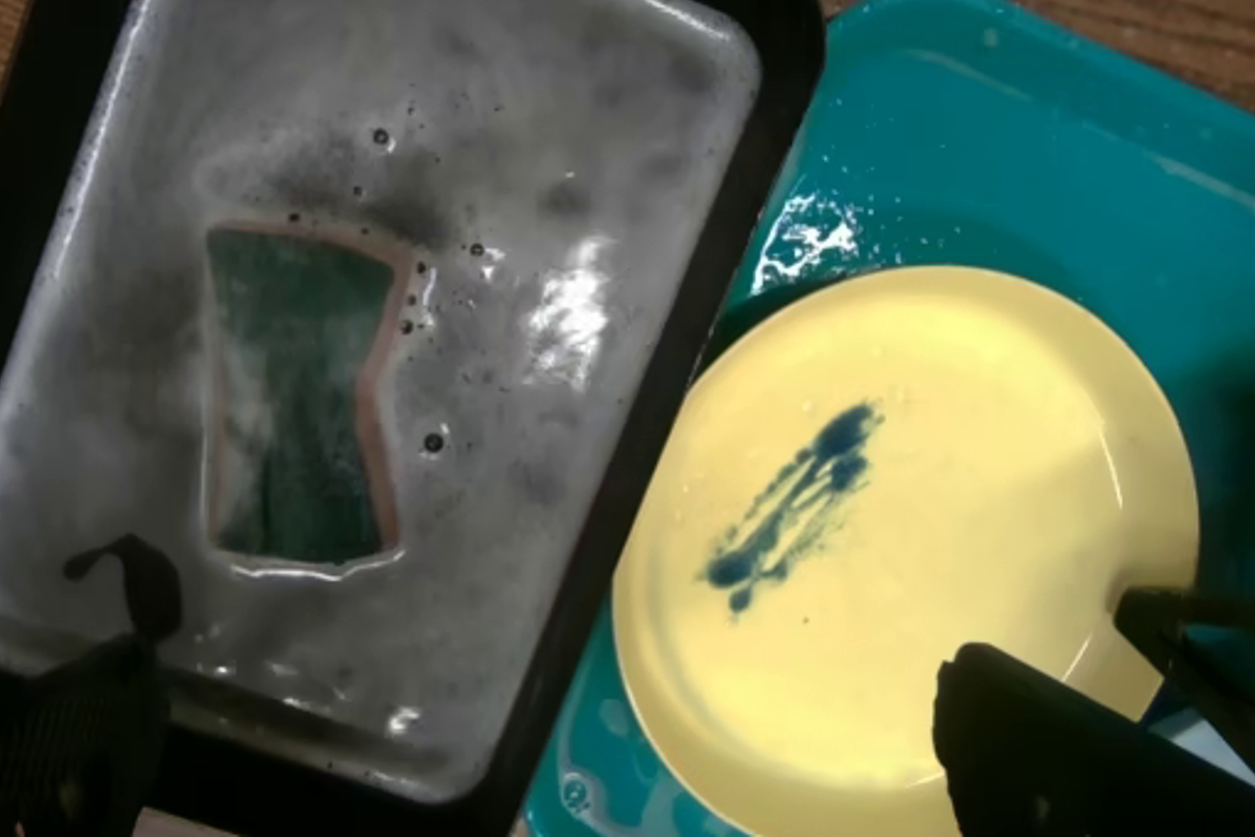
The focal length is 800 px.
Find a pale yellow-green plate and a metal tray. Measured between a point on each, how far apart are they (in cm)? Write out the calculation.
Pale yellow-green plate: at (921, 496), depth ~ 26.2 cm
Metal tray: at (532, 102), depth ~ 23.8 cm
Gap in the image plane ~ 17.5 cm
Depth gap = 26.2 - 23.8 = 2.4 cm
Total distance = sqrt(gap in the image plane**2 + depth gap**2) = sqrt(17.5**2 + 2.4**2) = 17.7 cm
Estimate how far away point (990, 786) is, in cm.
8.5
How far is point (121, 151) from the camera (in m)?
0.231
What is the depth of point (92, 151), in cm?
23.0
